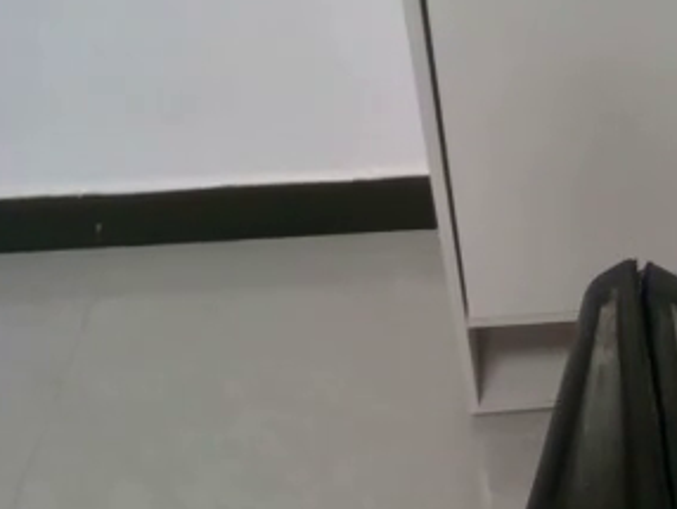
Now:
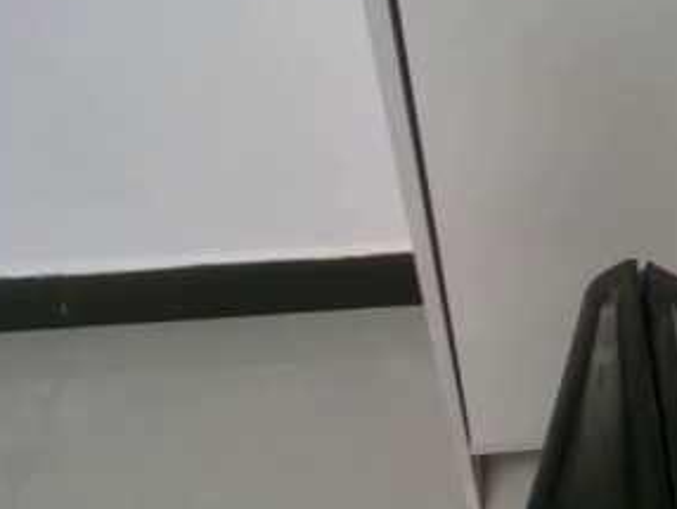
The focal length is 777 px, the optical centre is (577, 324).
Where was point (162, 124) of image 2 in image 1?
[195, 51]
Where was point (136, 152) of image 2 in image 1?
[171, 78]
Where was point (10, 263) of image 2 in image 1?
[54, 185]
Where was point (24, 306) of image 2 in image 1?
[65, 226]
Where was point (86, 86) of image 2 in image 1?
[129, 15]
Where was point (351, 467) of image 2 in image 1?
[362, 364]
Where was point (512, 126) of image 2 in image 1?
[506, 0]
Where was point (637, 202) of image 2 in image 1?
[609, 74]
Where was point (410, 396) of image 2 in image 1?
[414, 305]
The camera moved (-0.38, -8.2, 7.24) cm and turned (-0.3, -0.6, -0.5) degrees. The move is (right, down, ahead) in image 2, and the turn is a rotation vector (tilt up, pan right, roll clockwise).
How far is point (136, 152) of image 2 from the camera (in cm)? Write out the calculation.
Same point in image 1: (171, 78)
Lens distortion: small
Without the rotation = (171, 78) rotated by (0.3, 0.6, 0.5) degrees = (183, 71)
Shift in y = 71 - 152 = -81 px
Pixels from centre = 71 - 324 = -253 px
Depth = (focal length · move down - pixels from centre · move ahead) / shift = (777 · (-8.2) - (-253) · 7.24) / (-81) = (-6371.4 - (-1831.72)) / (-81) = -4539.68 / (-81) = 56.0 cm
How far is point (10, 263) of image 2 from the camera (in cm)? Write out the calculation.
Same point in image 1: (54, 185)
Lens distortion: too large to triangulate
Depth ≈ 60.5 cm
